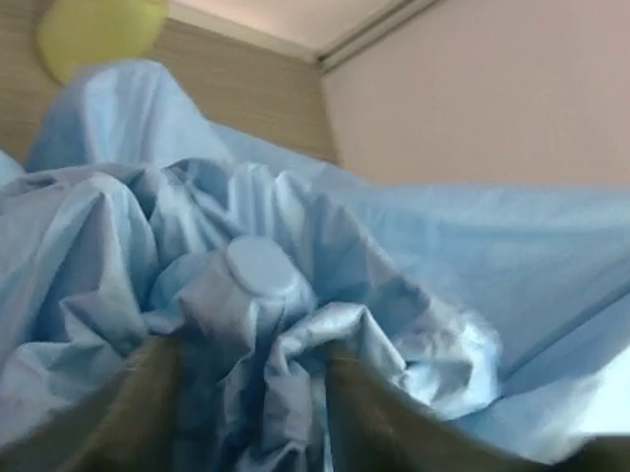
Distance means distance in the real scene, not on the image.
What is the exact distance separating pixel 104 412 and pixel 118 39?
0.481 meters

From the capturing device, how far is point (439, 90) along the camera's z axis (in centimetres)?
82.9

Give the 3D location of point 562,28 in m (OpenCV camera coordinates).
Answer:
(0.281, -0.235, 0.731)

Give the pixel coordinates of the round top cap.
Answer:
(260, 272)

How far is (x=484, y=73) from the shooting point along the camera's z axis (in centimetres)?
79.0

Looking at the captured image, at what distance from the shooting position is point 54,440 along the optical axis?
8.1cm

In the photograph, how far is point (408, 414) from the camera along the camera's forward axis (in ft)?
0.316

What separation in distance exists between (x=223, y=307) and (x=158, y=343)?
17mm

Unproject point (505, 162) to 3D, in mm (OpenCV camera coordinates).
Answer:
(230, -88, 766)

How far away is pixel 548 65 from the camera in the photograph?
2.424ft

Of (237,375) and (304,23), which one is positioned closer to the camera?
(237,375)

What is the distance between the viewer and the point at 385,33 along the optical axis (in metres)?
0.881

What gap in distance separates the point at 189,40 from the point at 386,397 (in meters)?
0.690

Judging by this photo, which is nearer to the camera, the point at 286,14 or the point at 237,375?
the point at 237,375

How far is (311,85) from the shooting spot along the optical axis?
2.909ft

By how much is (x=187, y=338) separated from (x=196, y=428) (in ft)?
0.071

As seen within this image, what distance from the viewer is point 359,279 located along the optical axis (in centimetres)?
16.2

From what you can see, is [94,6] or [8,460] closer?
[8,460]
